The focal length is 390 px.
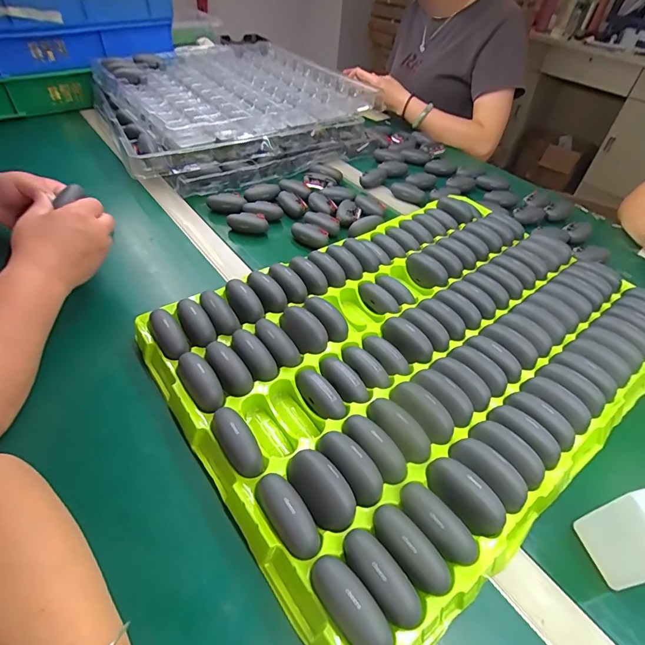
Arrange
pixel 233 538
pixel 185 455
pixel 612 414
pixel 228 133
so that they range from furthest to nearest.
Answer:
pixel 228 133, pixel 612 414, pixel 185 455, pixel 233 538

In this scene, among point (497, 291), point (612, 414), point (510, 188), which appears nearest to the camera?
point (612, 414)

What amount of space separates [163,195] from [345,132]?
1.212ft

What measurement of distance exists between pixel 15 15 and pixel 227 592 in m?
1.110

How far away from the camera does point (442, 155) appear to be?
32.92 inches

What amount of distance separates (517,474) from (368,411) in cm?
13.6

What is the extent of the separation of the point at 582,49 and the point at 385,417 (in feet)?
7.983

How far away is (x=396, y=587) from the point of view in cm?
26.4

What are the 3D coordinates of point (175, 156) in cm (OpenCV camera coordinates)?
(-24.7, -27.8, 66.1)

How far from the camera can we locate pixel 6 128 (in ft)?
2.826

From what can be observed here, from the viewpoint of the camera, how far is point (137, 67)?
0.822 metres

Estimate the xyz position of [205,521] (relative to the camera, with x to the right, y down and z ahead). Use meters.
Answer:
(-0.095, 0.161, 0.319)

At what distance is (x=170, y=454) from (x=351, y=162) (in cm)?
68.4

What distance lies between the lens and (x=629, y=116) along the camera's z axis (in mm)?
1880

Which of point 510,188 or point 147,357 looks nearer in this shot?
point 147,357

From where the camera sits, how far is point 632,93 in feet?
5.970

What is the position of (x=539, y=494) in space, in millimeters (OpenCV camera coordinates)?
(187, 148, 339)

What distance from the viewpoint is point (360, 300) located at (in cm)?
51.7

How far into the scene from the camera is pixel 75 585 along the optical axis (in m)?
0.250

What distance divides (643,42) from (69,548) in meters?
2.782

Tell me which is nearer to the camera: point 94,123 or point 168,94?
point 168,94

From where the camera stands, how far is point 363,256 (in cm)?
54.5

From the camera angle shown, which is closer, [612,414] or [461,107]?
[612,414]
